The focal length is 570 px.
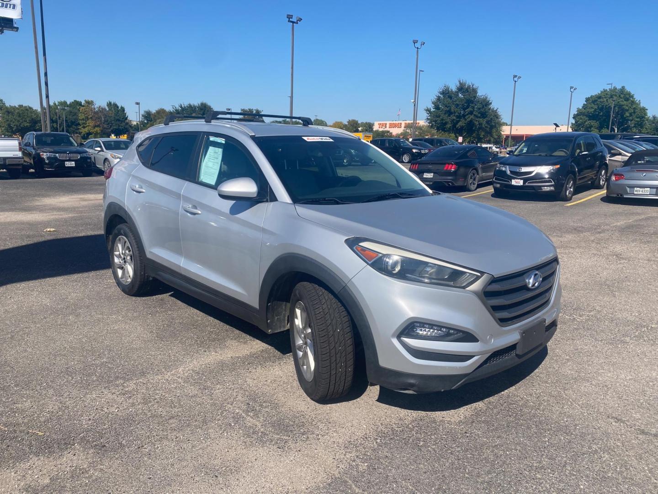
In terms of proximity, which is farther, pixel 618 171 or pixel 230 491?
pixel 618 171

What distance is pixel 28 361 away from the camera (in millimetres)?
4242

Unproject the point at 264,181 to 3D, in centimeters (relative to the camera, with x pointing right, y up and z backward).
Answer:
(-46, 47, -409)

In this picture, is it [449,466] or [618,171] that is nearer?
[449,466]

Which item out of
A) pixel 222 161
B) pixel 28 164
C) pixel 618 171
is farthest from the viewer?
pixel 28 164

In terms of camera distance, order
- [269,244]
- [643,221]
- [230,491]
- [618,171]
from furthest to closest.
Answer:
[618,171], [643,221], [269,244], [230,491]

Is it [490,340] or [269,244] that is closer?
[490,340]

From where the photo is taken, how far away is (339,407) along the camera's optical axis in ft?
11.8

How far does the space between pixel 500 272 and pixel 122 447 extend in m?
2.31

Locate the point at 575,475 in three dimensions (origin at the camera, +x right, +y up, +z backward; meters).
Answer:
(1.26, -1.16, -2.91)

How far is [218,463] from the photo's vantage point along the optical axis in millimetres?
2988

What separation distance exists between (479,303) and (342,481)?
46.4 inches

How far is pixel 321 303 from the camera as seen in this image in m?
3.39

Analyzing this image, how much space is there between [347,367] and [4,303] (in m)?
4.02

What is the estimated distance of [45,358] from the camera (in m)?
4.30

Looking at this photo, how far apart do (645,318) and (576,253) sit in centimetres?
296

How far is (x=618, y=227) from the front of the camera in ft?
34.4

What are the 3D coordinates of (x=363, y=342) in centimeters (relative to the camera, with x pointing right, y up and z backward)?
(19, -54, -324)

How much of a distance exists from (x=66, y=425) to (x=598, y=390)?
3400 millimetres

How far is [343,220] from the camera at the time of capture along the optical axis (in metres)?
3.54

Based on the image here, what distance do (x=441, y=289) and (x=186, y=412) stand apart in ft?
5.72

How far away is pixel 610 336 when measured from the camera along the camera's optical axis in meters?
4.84

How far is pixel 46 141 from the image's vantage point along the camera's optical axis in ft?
72.8
